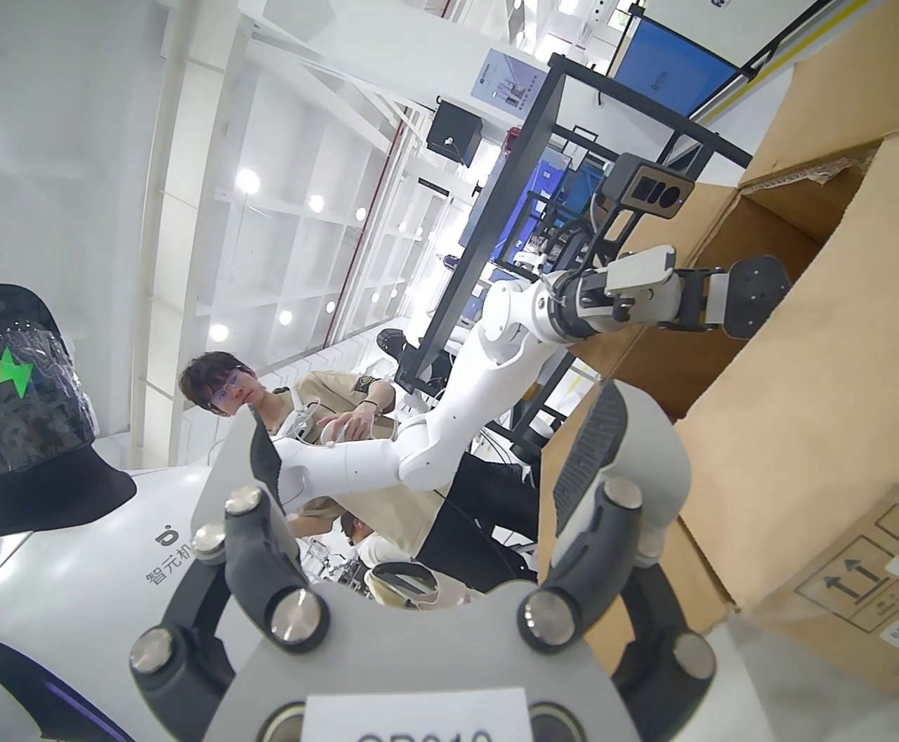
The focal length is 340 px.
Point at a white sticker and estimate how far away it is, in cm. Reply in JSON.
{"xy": [466, 714], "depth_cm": 4.5}
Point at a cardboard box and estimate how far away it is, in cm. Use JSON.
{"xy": [788, 431], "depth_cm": 14.0}
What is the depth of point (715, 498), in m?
0.160
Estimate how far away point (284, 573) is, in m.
0.063
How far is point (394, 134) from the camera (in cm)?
462.0
